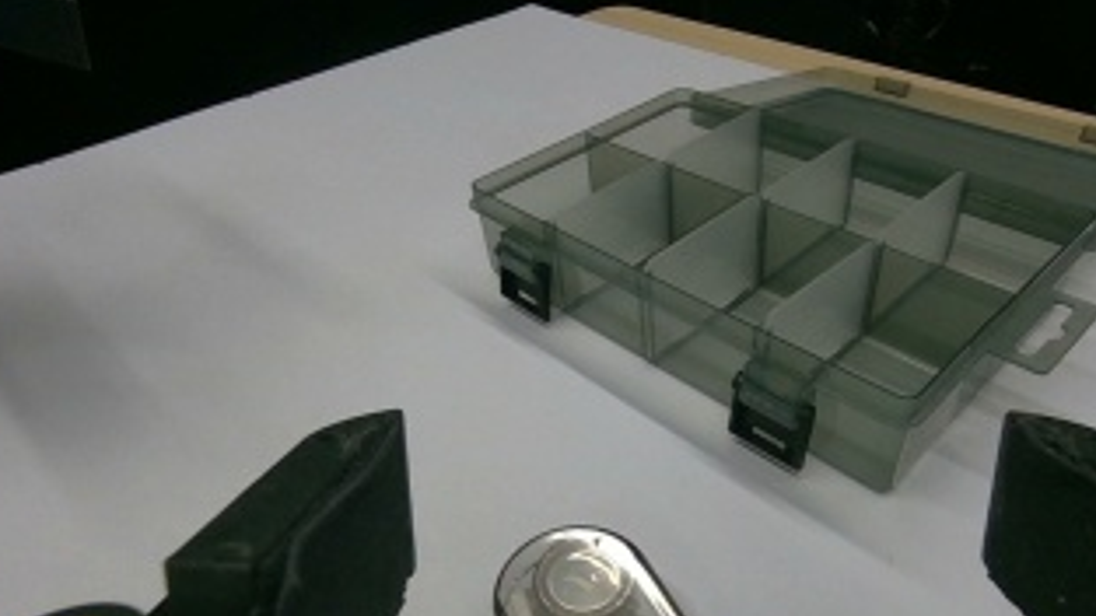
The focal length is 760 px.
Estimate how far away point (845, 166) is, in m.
0.317
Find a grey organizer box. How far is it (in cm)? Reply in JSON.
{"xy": [810, 239], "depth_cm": 27.4}
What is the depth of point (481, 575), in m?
0.216
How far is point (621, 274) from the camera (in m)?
0.257
